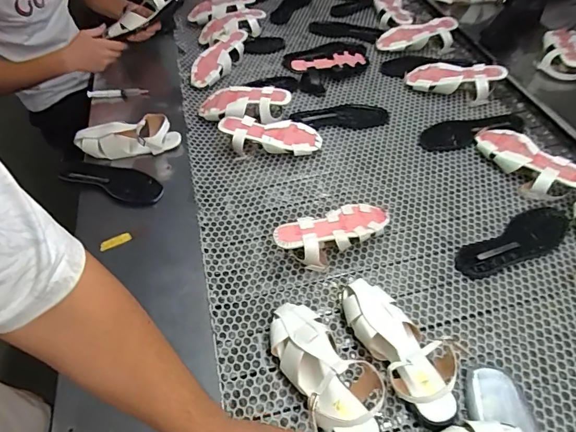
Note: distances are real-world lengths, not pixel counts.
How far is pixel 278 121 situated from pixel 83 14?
3.192ft

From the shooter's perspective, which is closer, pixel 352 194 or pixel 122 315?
pixel 122 315

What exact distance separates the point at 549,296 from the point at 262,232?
21.27 inches

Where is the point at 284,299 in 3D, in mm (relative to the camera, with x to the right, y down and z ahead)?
(-7, 152, 745)

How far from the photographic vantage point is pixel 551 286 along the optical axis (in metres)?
0.738

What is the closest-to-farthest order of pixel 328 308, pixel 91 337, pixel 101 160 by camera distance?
pixel 91 337
pixel 328 308
pixel 101 160

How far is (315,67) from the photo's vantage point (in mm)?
1177

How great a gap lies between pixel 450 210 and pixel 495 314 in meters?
0.246

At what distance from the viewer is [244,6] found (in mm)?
1470

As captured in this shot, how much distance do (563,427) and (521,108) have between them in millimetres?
820

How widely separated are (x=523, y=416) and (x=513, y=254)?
0.981 feet

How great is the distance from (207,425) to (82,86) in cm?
129.0

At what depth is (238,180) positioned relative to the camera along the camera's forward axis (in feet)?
3.113

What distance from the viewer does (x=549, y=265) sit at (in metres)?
0.763

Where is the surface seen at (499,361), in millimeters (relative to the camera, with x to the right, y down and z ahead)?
(341, 235, 661)

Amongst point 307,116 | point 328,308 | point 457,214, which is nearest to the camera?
point 328,308

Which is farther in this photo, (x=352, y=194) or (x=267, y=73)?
(x=267, y=73)

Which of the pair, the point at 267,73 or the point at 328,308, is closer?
the point at 328,308

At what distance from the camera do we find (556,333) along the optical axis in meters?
0.684

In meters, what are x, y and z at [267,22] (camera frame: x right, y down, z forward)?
(-0.072, -0.691, 1.463)

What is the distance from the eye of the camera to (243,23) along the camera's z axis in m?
1.418

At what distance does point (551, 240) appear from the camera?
796 mm

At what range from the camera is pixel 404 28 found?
4.320ft
